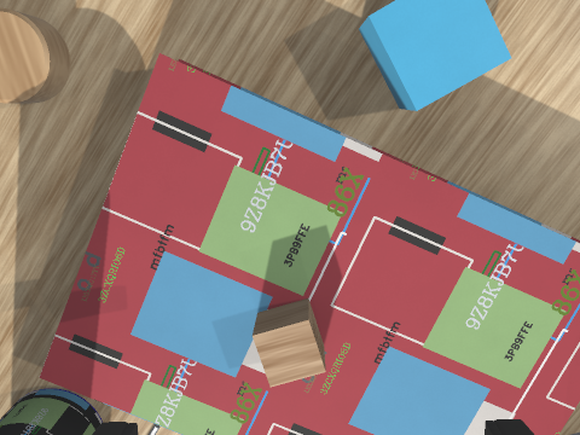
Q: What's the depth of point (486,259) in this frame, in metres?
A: 0.229 m
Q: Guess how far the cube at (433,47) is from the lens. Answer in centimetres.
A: 20.5 cm
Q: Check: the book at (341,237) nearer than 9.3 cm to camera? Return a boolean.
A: False
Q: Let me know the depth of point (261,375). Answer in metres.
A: 0.244 m
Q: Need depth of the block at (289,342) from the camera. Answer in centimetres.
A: 21.4 cm
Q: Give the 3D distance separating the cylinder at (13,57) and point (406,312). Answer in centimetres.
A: 19.8 cm
